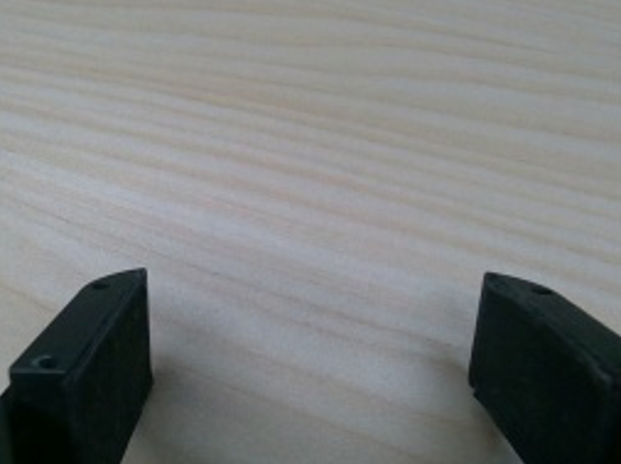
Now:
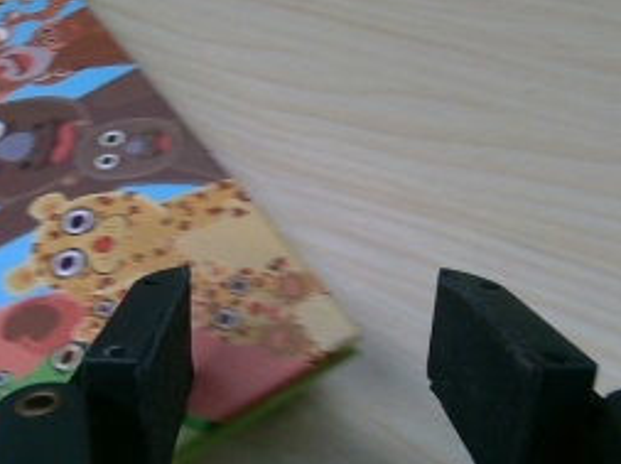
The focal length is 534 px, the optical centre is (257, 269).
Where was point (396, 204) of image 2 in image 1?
[71, 74]
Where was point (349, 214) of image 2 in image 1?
[17, 89]
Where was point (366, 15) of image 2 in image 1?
out of view
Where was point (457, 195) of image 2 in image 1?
[138, 58]
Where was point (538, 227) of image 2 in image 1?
[217, 81]
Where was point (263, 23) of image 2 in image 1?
out of view
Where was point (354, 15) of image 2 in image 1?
out of view
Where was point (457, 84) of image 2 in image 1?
out of view
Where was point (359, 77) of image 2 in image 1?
out of view
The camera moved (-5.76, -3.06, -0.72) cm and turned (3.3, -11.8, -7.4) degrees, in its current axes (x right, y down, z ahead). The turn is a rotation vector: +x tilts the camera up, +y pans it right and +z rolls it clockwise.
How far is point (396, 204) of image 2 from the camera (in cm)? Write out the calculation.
Same point in image 1: (71, 74)
Lens distortion: small
Without the rotation = (71, 74) rotated by (-3.3, 11.8, 7.4) degrees = (212, 102)
Shift in x = 212 - 396 = -184 px
Pixels from centre = 212 - 257 = -45 px
Depth = (focal length * move right - pixels from centre * move ahead) / shift = (534 * (-5.76) - (-45) * (-0.72)) / (-184) = (-3075.84 - 32.4) / (-184) = -3108.24 / (-184) = 16.9 cm
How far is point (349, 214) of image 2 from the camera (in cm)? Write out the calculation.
Same point in image 1: (17, 89)
Lens distortion: small
Without the rotation = (17, 89) rotated by (-3.3, 11.8, 7.4) degrees = (163, 112)
Shift in x = 163 - 349 = -186 px
Pixels from centre = 163 - 257 = -94 px
Depth = (focal length * move right - pixels from centre * move ahead) / shift = (534 * (-5.76) - (-94) * (-0.72)) / (-186) = (-3075.84 - 67.68) / (-186) = -3143.52 / (-186) = 16.9 cm
